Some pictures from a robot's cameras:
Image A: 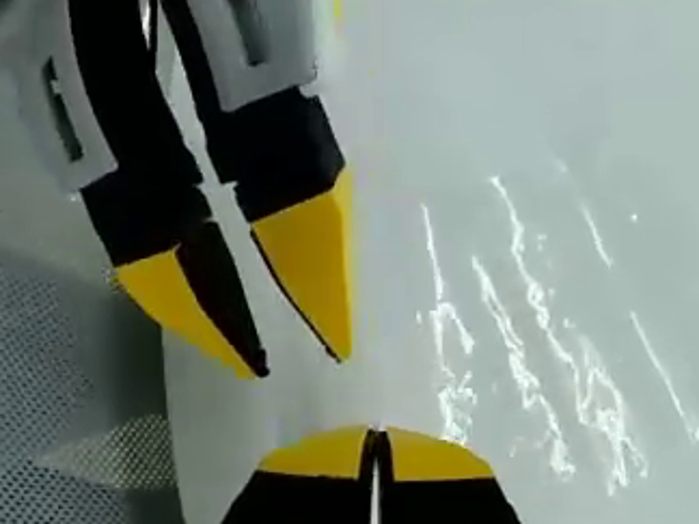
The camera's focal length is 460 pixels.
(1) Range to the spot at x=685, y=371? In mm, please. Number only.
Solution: 175
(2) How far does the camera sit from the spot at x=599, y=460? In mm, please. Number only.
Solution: 167
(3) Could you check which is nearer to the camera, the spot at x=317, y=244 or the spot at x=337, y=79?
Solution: spot at x=317, y=244
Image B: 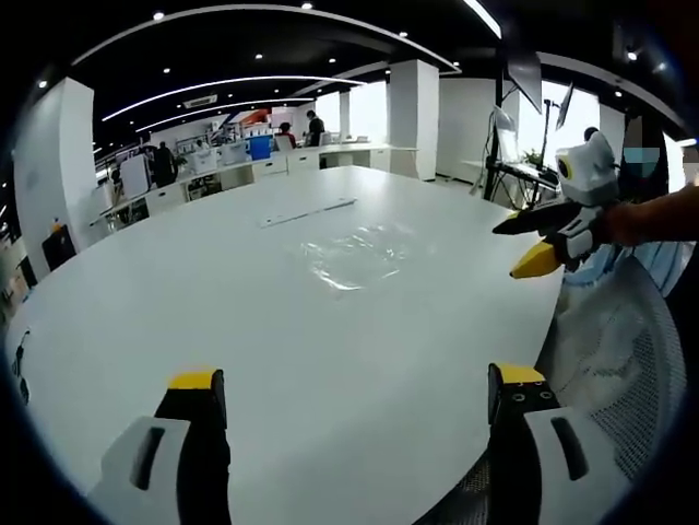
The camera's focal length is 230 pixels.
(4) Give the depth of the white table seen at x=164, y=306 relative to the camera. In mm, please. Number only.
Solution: 277
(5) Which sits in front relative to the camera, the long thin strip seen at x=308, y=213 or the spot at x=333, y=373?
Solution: spot at x=333, y=373
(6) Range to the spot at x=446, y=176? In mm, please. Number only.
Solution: 4287
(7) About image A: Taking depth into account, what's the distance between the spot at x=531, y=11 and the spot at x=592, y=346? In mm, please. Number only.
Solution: 261
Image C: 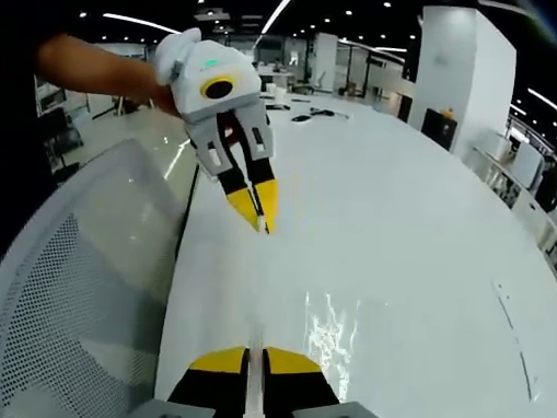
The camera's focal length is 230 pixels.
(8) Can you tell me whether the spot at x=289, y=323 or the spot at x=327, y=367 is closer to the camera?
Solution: spot at x=327, y=367
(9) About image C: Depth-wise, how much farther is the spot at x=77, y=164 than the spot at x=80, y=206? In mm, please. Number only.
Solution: 1941
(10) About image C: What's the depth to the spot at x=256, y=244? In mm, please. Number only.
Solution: 330
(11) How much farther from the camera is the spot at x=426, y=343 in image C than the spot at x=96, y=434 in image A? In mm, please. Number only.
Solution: 29
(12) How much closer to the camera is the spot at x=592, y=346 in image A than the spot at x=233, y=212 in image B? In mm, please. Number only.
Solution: 462
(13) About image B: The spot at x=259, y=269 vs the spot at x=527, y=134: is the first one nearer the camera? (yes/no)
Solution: yes
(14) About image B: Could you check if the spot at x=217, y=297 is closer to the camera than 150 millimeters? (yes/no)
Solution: no
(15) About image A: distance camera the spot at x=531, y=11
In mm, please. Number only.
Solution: 298
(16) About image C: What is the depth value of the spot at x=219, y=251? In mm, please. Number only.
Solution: 311
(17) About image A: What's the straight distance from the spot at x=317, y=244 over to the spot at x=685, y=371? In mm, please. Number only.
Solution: 192
